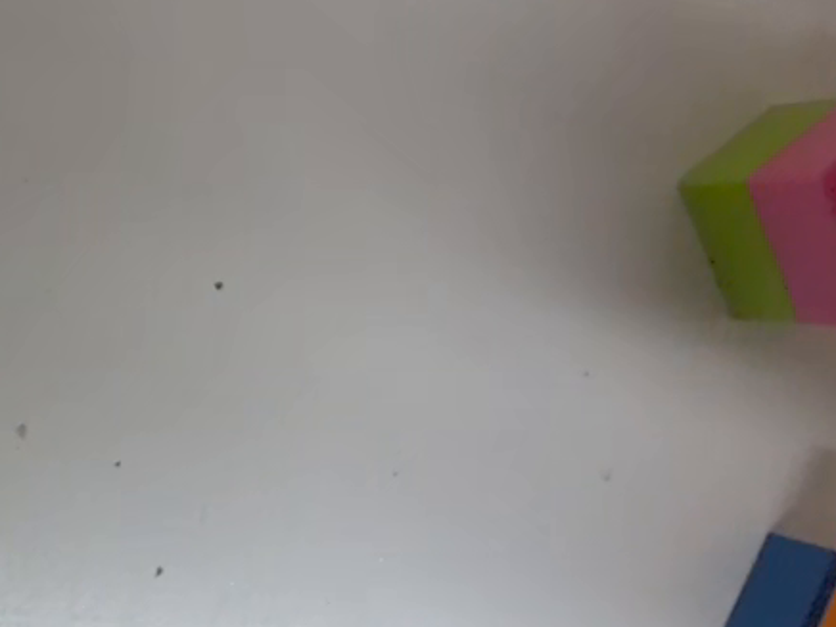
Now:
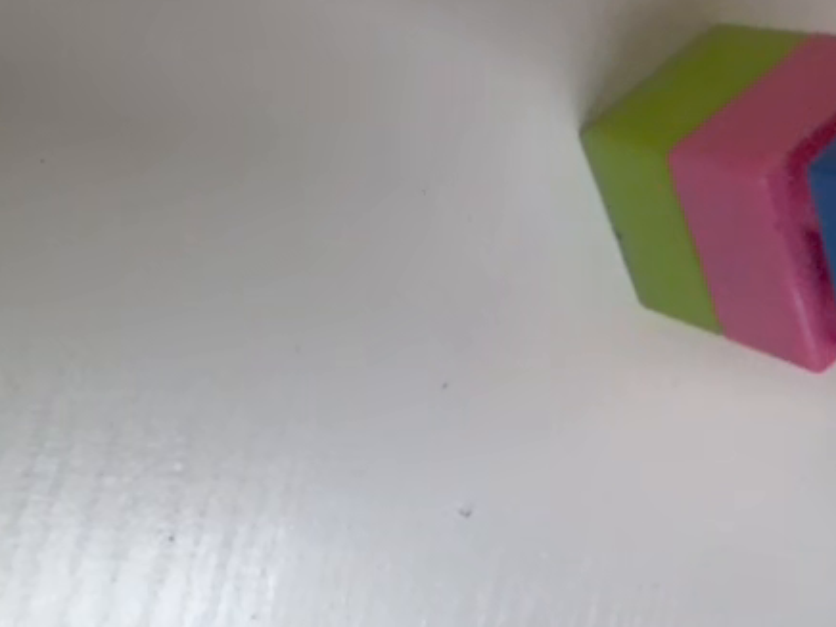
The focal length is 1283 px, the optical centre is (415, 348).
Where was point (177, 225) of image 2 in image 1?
[399, 240]
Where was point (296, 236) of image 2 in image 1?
[478, 253]
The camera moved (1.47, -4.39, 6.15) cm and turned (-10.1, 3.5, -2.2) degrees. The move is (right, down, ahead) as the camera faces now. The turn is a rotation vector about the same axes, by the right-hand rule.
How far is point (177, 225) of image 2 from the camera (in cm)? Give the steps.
In image 1: (399, 240)
Lens distortion: small
Without the rotation = (399, 240) rotated by (10.1, -3.5, 2.2) degrees = (327, 4)
Shift in y = 4 - 225 = -221 px
Pixels from centre = 4 - 348 = -344 px
Depth = (focal length * move down - pixels from centre * move ahead) / shift = (1283 * (-4.39) - (-344) * 6.15) / (-221) = (-5632.37 - (-2115.6)) / (-221) = -3516.77 / (-221) = 15.9 cm
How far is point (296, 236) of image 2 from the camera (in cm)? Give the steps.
In image 1: (478, 253)
Lens distortion: small
Without the rotation = (478, 253) rotated by (10.1, -3.5, 2.2) degrees = (408, 21)
Shift in y = 21 - 236 = -215 px
Pixels from centre = 21 - 348 = -327 px
Depth = (focal length * move down - pixels from centre * move ahead) / shift = (1283 * (-4.39) - (-327) * 6.15) / (-215) = (-5632.37 - (-2011.05)) / (-215) = -3621.32 / (-215) = 16.8 cm
